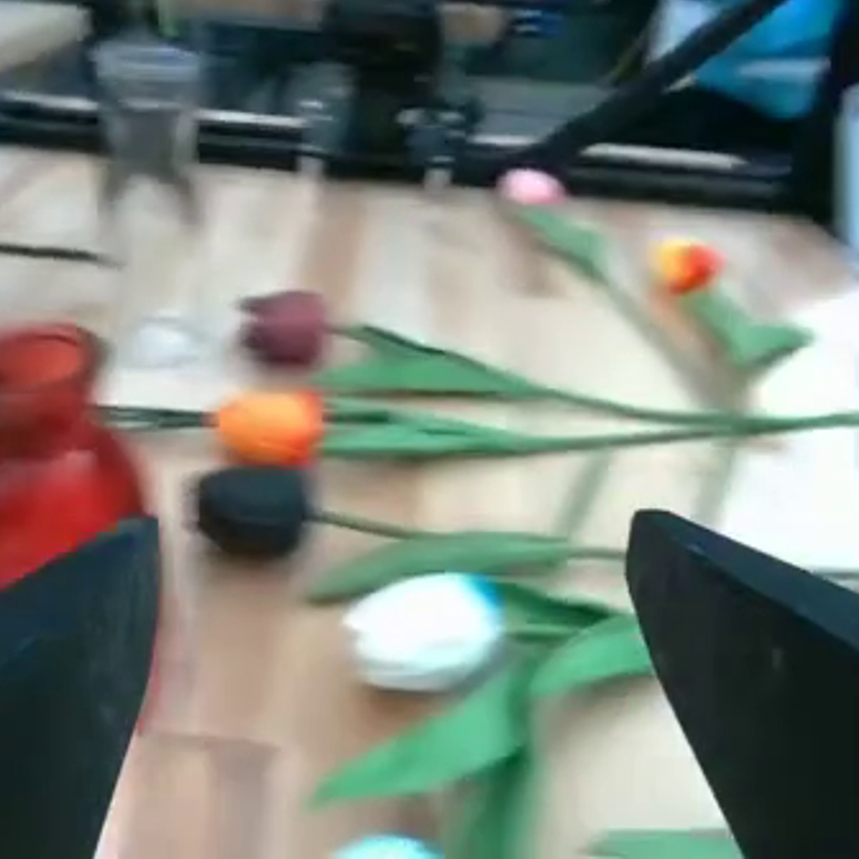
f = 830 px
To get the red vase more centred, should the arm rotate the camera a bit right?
No
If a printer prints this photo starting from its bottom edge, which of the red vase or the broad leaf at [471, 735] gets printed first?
The broad leaf
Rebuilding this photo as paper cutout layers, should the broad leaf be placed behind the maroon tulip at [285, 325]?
No
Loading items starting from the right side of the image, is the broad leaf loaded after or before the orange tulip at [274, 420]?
Before
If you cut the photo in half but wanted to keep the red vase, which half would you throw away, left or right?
Right
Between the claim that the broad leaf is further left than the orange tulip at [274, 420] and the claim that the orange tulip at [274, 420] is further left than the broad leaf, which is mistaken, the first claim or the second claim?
The first claim
